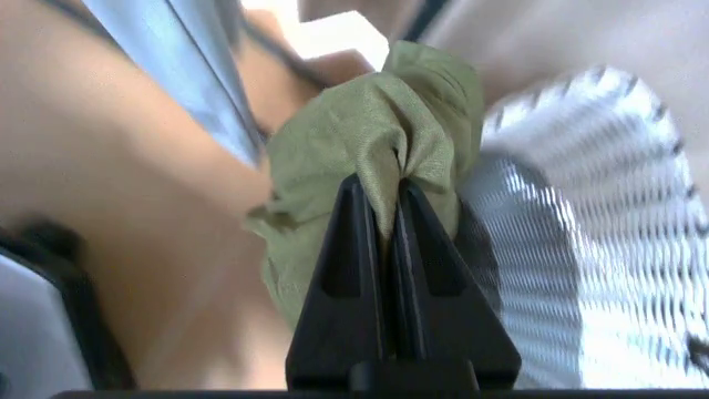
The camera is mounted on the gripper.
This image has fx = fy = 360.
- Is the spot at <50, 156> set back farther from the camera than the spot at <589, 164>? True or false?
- true
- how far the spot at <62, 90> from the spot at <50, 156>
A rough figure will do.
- 5 in
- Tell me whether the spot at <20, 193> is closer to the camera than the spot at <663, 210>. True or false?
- false
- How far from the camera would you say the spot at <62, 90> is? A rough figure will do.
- 24 in
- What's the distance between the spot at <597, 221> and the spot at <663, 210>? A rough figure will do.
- 3 in
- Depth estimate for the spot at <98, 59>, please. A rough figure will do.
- 24 in
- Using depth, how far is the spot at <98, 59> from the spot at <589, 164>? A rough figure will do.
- 31 in
